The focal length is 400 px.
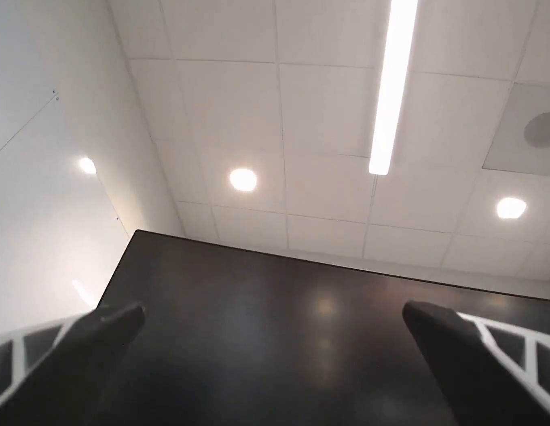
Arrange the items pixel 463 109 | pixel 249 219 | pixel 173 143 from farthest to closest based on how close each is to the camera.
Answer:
pixel 249 219, pixel 173 143, pixel 463 109

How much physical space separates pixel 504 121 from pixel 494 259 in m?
1.224

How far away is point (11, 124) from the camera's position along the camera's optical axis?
1496mm

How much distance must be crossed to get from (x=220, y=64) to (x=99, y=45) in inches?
25.57

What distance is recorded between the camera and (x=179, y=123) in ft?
8.268

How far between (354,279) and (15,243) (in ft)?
5.647

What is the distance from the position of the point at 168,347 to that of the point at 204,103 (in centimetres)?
220.0

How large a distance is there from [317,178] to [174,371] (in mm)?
2360

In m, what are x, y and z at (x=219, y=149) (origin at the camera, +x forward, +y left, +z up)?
(2.613, 0.366, 0.426)

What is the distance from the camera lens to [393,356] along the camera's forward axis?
0.315 metres

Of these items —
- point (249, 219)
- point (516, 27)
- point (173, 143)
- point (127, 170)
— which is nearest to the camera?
point (516, 27)

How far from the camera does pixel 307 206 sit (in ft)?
9.314

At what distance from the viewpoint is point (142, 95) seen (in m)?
2.417

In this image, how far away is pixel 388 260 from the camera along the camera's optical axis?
10.169 ft

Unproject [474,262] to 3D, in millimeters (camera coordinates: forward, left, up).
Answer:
(2904, -1514, -375)

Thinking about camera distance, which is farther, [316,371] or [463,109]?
[463,109]

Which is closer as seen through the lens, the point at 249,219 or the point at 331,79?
the point at 331,79

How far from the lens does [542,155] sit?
2115 millimetres

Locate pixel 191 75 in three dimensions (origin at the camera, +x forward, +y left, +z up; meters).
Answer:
(2.231, 0.479, 0.798)

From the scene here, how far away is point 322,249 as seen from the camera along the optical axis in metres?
3.170

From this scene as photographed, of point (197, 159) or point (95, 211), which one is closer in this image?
point (95, 211)

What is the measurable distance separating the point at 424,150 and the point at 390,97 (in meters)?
0.495

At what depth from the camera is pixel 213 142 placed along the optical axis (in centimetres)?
258.2
